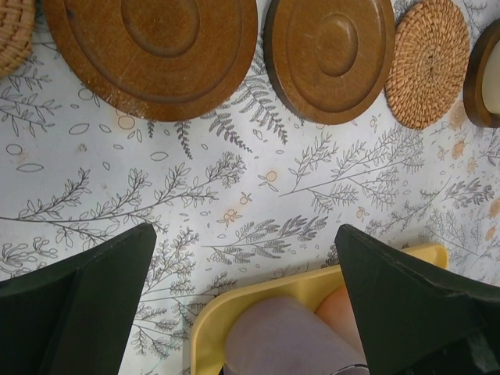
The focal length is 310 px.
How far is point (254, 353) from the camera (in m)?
0.21
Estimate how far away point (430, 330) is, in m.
0.07
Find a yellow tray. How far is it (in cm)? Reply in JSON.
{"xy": [311, 287], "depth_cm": 27.5}
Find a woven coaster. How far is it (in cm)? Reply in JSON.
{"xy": [424, 83], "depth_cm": 26.5}
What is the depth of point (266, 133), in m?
0.21
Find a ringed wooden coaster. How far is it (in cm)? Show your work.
Position in the image: (476, 109)
Opposite edges: (481, 34), (481, 126)
Apparent span = 126 - 34 = 92 px
Actual span ~ 9.0 cm
Depth = focal length * actual span / apparent span = 310 * 9.0 / 92 = 30.3 cm
